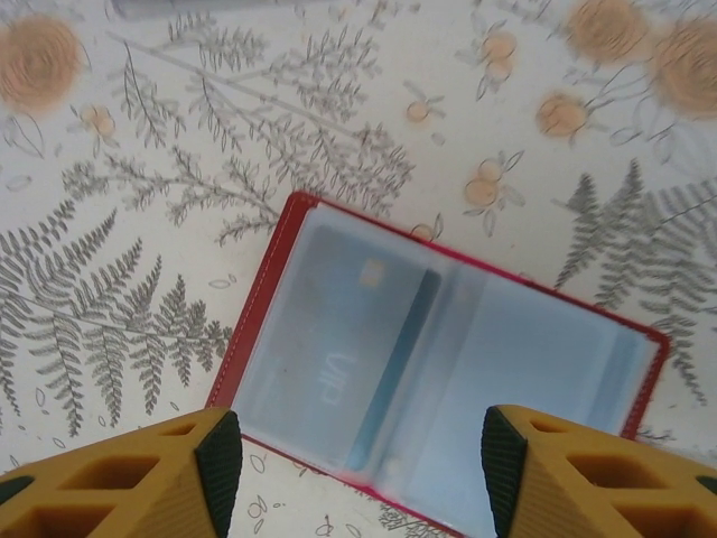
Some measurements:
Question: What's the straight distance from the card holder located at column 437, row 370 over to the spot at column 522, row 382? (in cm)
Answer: About 3.2 cm apart.

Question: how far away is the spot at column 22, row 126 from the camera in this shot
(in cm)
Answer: It's about 20.6 cm away.

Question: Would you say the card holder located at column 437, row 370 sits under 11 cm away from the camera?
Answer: no

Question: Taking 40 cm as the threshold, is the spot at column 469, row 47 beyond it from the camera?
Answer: no

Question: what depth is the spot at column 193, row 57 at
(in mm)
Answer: Estimated at 198 mm.

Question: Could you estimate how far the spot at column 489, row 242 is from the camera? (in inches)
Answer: Around 7.0 in.

